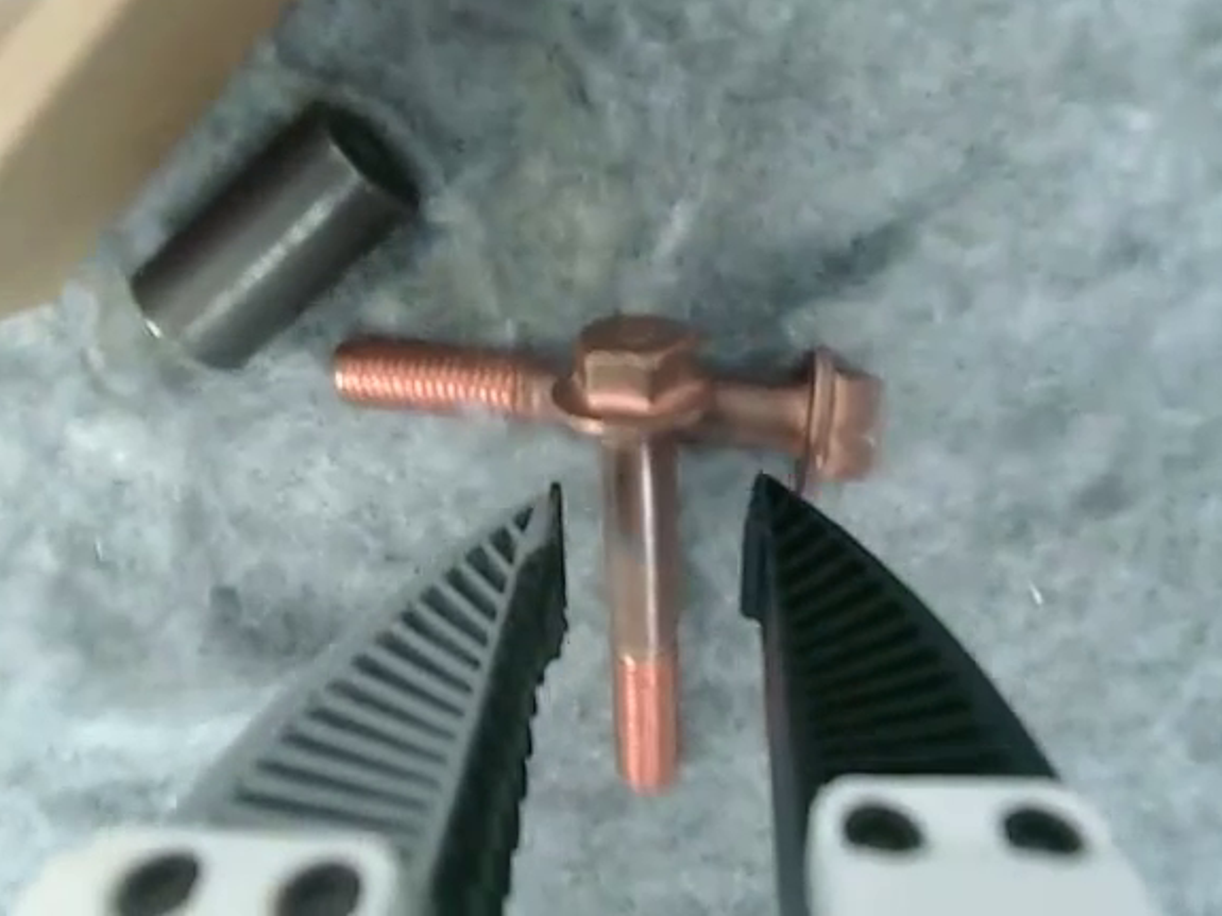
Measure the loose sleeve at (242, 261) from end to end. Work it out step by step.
Actual size ≈ 3.9 cm
Edges: (158, 335), (386, 137)
Size in pixels = √((386 − 158)² + (335 − 137)²) = 302 px
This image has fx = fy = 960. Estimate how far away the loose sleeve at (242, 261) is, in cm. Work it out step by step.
Distance from the camera = focal length × actual size / size in pixels = 960 × 3.9 / 302 = 12.4 cm
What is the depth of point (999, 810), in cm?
7.5
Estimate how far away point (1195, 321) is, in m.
0.132
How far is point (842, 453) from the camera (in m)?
0.127
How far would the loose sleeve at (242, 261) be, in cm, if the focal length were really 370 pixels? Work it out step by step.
Distance from the camera = focal length × actual size / size in pixels = 370 × 3.9 / 302 = 4.8 cm
